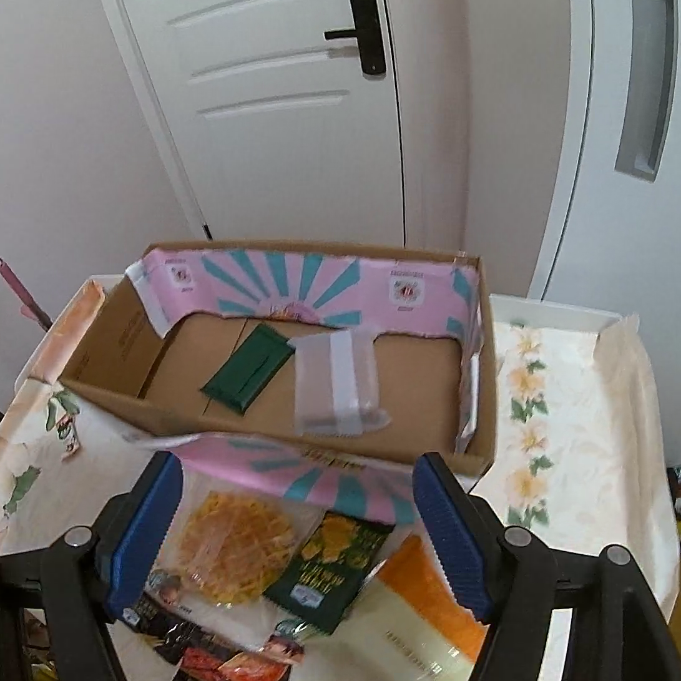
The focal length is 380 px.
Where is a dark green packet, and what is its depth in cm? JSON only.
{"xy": [248, 368], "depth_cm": 35.3}
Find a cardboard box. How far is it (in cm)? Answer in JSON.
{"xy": [107, 399], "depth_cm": 24.8}
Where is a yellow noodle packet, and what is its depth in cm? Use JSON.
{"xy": [232, 549], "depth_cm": 24.0}
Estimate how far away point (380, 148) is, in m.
0.969
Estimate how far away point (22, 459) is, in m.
0.349
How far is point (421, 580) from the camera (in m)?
0.194
